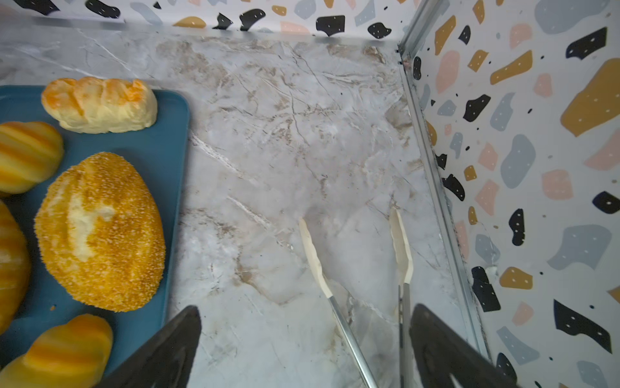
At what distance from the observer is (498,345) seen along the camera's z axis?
0.973 ft

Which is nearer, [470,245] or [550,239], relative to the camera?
[550,239]

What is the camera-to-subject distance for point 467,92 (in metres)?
0.332

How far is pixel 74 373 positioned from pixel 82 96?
27.2 centimetres

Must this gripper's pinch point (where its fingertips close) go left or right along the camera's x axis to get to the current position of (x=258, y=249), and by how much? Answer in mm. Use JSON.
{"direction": "left", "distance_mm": 61}

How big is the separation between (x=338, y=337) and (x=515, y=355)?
233 millimetres

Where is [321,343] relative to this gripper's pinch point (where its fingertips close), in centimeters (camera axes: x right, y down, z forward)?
(1.8, 11.1, 15.5)

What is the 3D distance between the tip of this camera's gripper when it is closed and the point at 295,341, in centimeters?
18.7

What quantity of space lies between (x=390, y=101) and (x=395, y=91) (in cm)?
2.4

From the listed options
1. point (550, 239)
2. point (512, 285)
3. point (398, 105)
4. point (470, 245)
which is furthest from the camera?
point (398, 105)

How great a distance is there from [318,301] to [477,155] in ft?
0.983

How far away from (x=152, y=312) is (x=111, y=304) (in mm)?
39

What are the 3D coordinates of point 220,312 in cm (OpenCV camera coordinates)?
(-9.7, 12.7, 24.8)

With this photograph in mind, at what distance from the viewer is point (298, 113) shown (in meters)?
0.347

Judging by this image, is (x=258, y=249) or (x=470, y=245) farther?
(x=470, y=245)

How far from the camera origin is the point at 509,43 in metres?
0.270

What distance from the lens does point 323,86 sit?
369mm

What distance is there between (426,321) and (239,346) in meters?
0.225

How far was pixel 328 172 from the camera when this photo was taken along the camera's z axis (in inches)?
12.57

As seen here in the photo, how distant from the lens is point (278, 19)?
398 millimetres

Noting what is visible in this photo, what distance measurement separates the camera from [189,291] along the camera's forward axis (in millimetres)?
251

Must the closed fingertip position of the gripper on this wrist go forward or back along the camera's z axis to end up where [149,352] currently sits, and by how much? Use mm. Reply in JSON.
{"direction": "back", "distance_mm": 26}

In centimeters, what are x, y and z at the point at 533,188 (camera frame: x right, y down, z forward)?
(26.5, -0.4, 25.1)

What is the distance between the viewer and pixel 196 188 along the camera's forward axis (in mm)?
290

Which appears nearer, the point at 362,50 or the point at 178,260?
the point at 178,260

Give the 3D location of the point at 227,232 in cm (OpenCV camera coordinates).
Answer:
(-9.9, 4.7, 27.6)

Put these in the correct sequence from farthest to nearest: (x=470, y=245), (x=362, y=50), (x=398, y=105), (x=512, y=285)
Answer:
(x=362, y=50) > (x=398, y=105) > (x=470, y=245) > (x=512, y=285)
